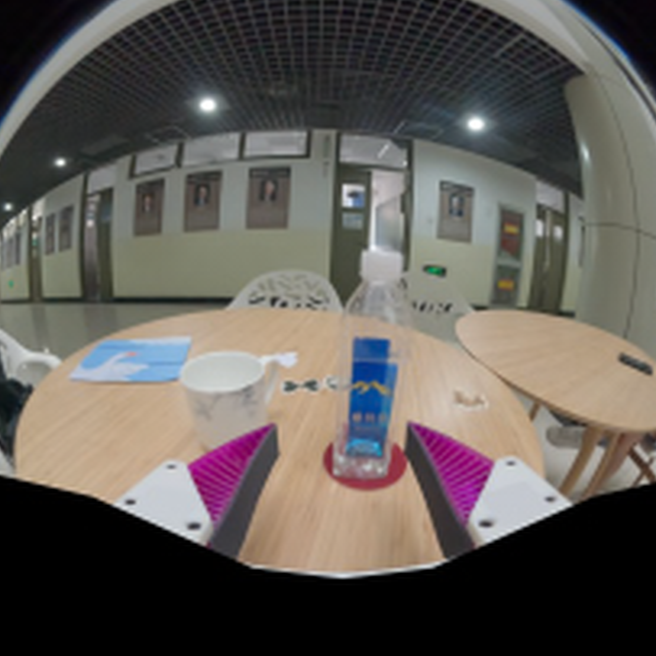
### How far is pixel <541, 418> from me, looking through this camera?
Pixel <541, 418> sits about 1.32 meters away.

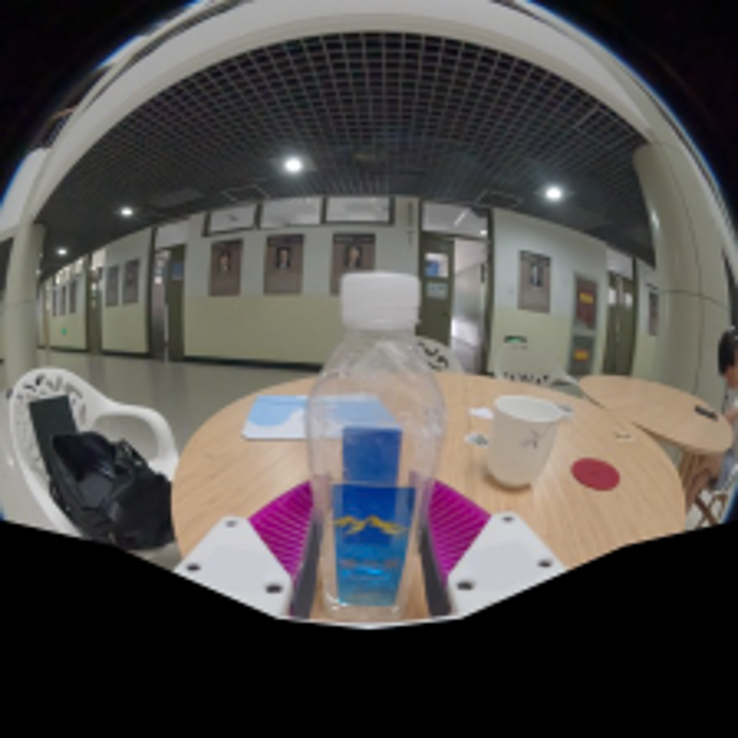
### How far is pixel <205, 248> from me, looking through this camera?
Pixel <205, 248> sits about 3.95 meters away.

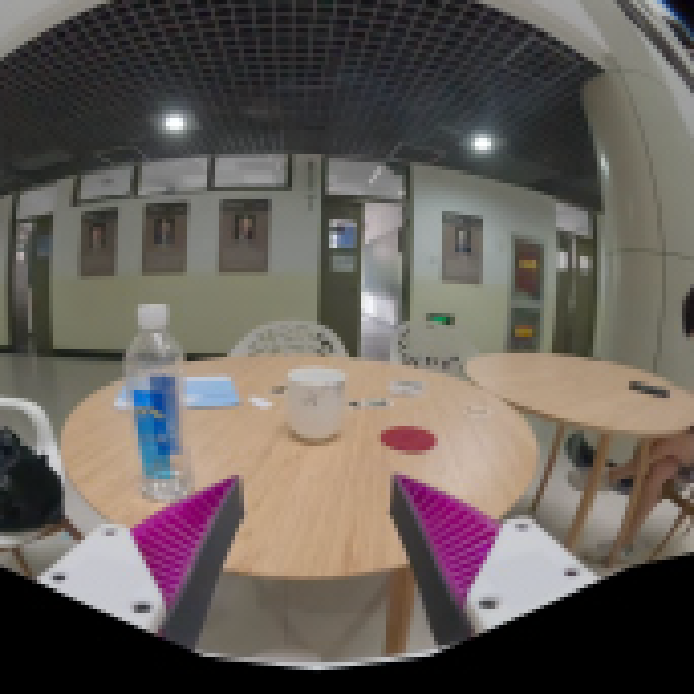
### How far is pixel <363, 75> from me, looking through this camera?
Pixel <363, 75> sits about 2.03 meters away.

